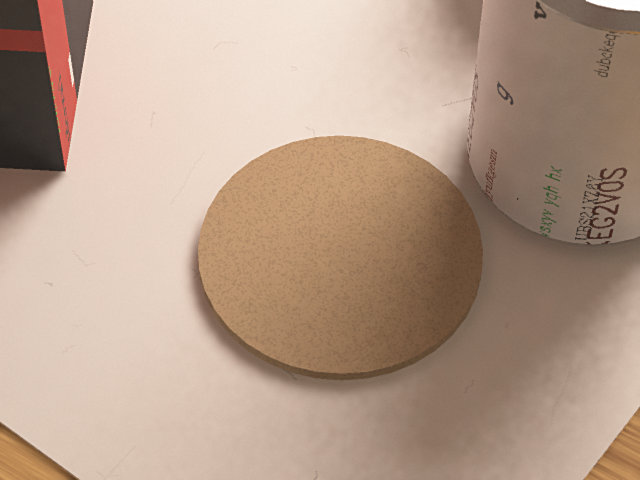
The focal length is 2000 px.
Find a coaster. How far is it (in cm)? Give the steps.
Position in the image: (340, 257)
Endpoints: (198, 257), (482, 257)
Size in pixels = 482 - 198 = 284 px
True size ~ 8.7 cm
Depth = focal length * true size / size in pixels = 2000 * 8.7 / 284 = 61.3 cm
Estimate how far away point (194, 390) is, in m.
0.59
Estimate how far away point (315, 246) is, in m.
0.61
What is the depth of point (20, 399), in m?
0.58
